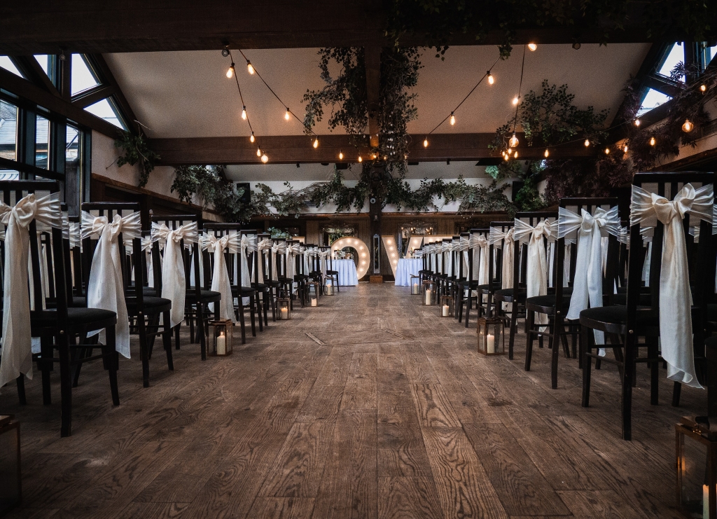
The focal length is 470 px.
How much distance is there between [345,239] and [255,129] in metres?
5.06

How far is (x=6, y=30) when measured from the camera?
16.4 ft

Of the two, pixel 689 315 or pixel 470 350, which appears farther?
pixel 470 350

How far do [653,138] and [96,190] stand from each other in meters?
9.58

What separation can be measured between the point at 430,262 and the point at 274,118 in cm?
462

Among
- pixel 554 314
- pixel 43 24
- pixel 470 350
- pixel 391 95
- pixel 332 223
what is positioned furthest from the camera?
pixel 332 223

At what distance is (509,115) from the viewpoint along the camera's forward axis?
9.91 m

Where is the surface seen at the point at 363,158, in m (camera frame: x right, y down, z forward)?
(0.11, -2.13, 10.01)

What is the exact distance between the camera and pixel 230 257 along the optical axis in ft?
13.7

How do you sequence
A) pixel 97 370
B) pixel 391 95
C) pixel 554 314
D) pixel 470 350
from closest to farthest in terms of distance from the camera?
pixel 554 314 < pixel 97 370 < pixel 470 350 < pixel 391 95

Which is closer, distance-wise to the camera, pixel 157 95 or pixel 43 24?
pixel 43 24

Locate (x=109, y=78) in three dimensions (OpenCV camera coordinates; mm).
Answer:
(-4724, -3428, 8984)

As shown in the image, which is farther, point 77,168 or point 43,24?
point 77,168

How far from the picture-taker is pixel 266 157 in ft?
29.5

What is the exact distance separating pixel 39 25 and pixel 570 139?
9.09 m

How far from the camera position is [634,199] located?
1.79 m

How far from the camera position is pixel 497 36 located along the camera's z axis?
17.7 feet

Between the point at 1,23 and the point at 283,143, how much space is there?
20.5 feet

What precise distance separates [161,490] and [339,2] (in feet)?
16.1

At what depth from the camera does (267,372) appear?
2.89m

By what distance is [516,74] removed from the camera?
9016mm

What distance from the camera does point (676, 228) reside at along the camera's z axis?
1.79 metres

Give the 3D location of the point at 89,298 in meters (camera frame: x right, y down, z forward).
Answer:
(-1.48, 0.21, 2.61)
